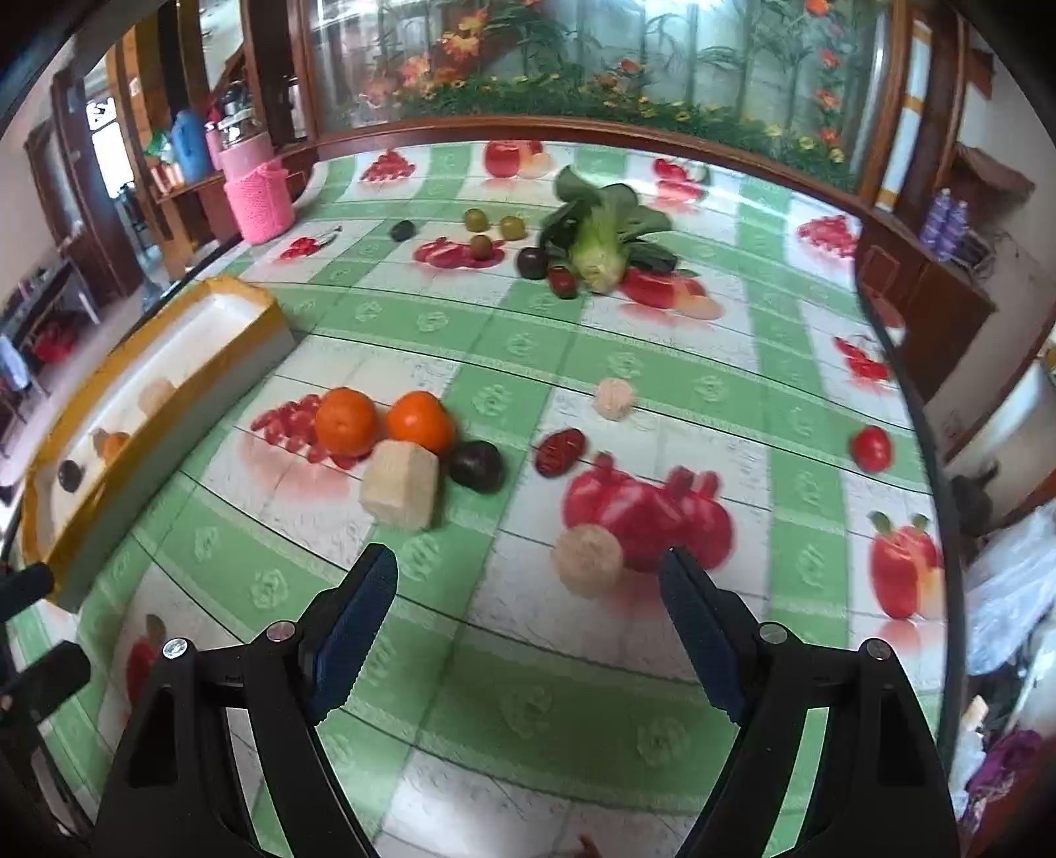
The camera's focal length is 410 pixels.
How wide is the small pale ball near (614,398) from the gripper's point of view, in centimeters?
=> 2.4 cm.
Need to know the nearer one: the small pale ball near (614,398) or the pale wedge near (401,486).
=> The pale wedge.
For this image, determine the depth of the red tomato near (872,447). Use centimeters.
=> 18.5 cm.
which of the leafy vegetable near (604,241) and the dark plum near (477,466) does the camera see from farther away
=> The leafy vegetable.
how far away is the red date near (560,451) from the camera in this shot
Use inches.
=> 7.6 in.
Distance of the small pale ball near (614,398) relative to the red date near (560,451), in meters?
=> 0.047 m.
